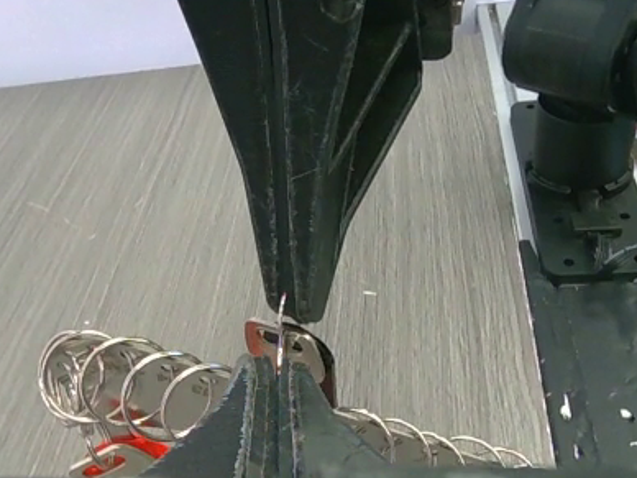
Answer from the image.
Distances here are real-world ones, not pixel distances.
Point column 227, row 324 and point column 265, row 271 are 10.1 inches apart.
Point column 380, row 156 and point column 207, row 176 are 15.0 inches apart.
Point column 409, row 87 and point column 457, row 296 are 9.3 inches apart.
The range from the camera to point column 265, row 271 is 6.4 inches.
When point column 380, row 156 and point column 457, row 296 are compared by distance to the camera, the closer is point column 380, row 156.
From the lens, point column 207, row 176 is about 21.5 inches away.
